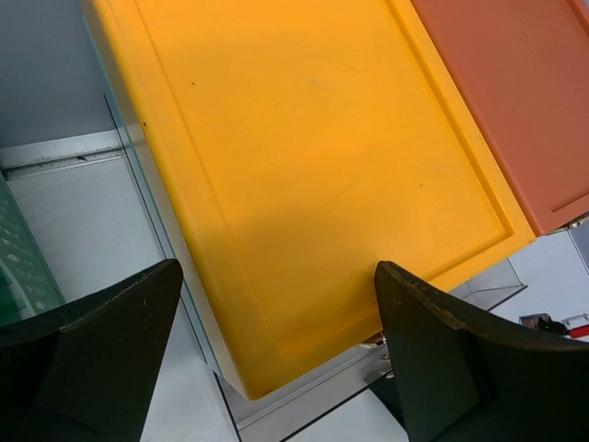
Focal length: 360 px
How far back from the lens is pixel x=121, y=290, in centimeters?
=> 10.6 cm
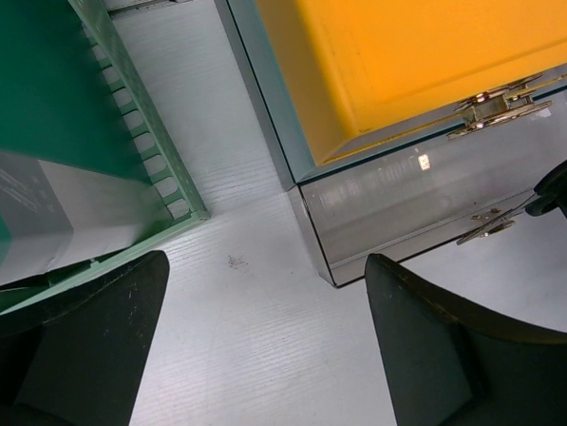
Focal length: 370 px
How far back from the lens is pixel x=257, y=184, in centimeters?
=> 36.7 cm
